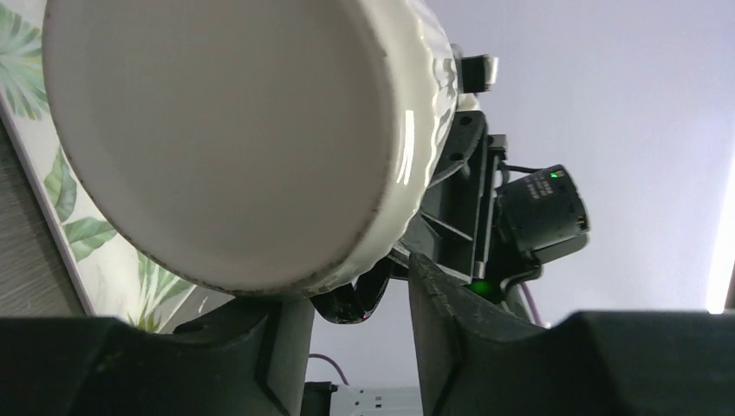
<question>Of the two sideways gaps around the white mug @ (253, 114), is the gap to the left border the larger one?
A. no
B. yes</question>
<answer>A.</answer>
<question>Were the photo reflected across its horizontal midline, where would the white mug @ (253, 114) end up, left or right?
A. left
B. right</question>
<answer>A.</answer>
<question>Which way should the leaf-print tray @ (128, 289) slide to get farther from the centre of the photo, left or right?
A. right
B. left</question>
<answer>B.</answer>
